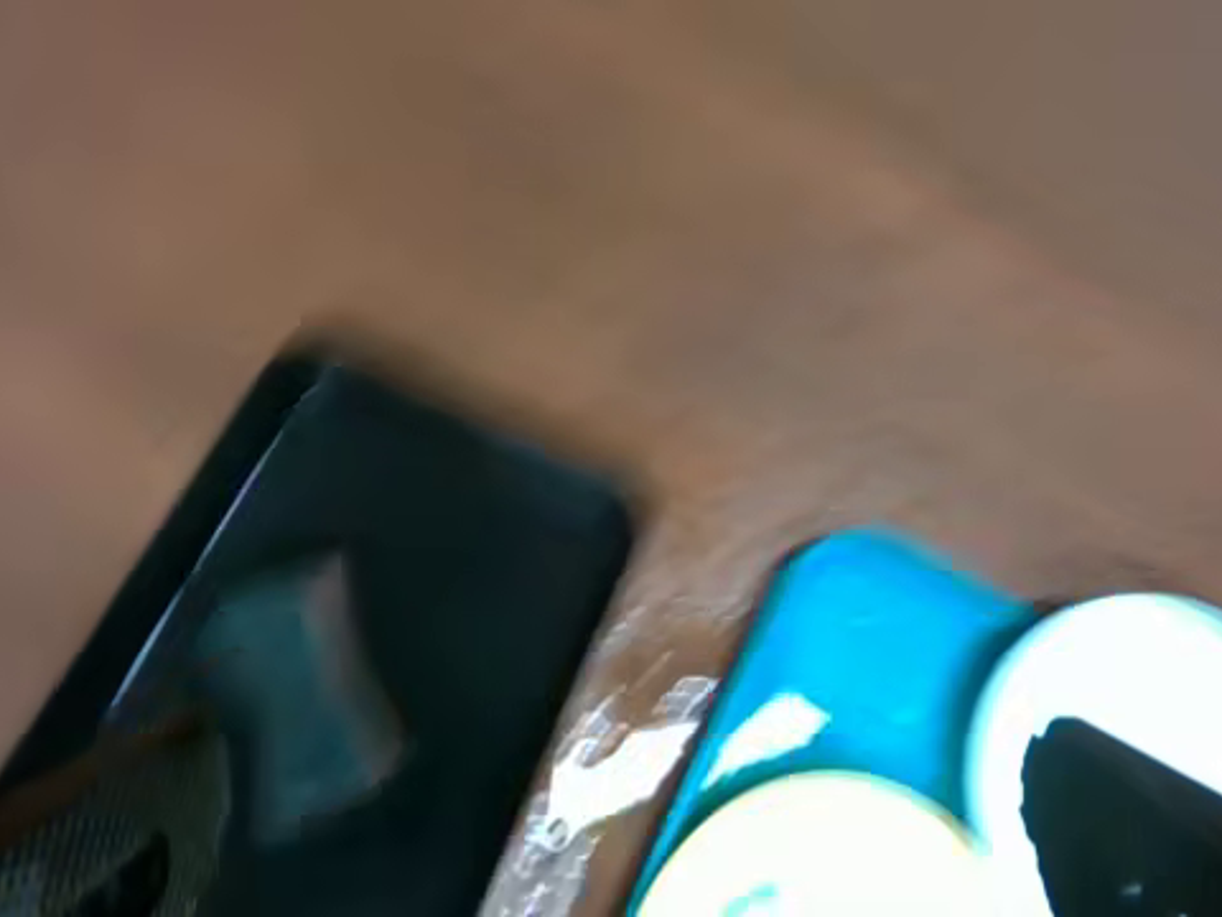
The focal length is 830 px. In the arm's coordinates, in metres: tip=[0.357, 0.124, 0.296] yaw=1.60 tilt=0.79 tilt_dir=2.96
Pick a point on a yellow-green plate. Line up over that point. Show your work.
Yellow-green plate: pixel (805, 854)
Where the gripper would land: (491, 732)
Error right in the picture ~ 0.147 m
Error up in the picture ~ -0.053 m
Picture right, in the arm's axes = (cos(yaw), sin(yaw)) = (cos(1.60), sin(1.60)) = (-0.029, 1.000)
Picture up, in the arm's axes = (-sin(yaw), cos(yaw)) = (-1.000, -0.029)
Move = error right * picture right + error up * picture up = 0.147 * (-0.029, 1.000) + (-0.053) * (-1.000, -0.029) = (0.049, 0.149) m
New position = tip + move = (0.357, 0.124) + (0.049, 0.149) = (0.406, 0.273) m
Length of the move = sqrt(0.049**2 + 0.149**2) = 0.157 m
Lined up before the move (within 0.02 m)? 0.157 >= 0.02, so no
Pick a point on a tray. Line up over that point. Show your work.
Tray: pixel (856, 640)
Where the gripper would land: (491, 732)
Error right in the picture ~ 0.179 m
Error up in the picture ~ 0.045 m
Picture right, in the arm's axes = (cos(yaw), sin(yaw)) = (cos(1.60), sin(1.60)) = (-0.029, 1.000)
Picture up, in the arm's axes = (-sin(yaw), cos(yaw)) = (-1.000, -0.029)
Move = error right * picture right + error up * picture up = 0.179 * (-0.029, 1.000) + 0.045 * (-1.000, -0.029) = (-0.050, 0.178) m
New position = tip + move = (0.357, 0.124) + (-0.050, 0.178) = (0.307, 0.302) m
Length of the move = sqrt((-0.050)**2 + 0.178**2) = 0.185 m
Lined up before the move (within 0.02 m)? 0.185 >= 0.02, so no
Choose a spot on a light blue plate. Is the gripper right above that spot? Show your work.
Light blue plate: pixel (1149, 689)
Where the gripper would land: (491, 732)
Error right in the picture ~ 0.337 m
Error up in the picture ~ 0.022 m
Picture right, in the arm's axes = (cos(yaw), sin(yaw)) = (cos(1.60), sin(1.60)) = (-0.029, 1.000)
Picture up, in the arm's axes = (-sin(yaw), cos(yaw)) = (-1.000, -0.029)
Move = error right * picture right + error up * picture up = 0.337 * (-0.029, 1.000) + 0.022 * (-1.000, -0.029) = (-0.032, 0.336) m
New position = tip + move = (0.357, 0.124) + (-0.032, 0.336) = (0.325, 0.460) m
Length of the move = sqrt((-0.032)**2 + 0.336**2) = 0.338 m
Lined up (within 0.02 m)? 0.338 >= 0.02, so no
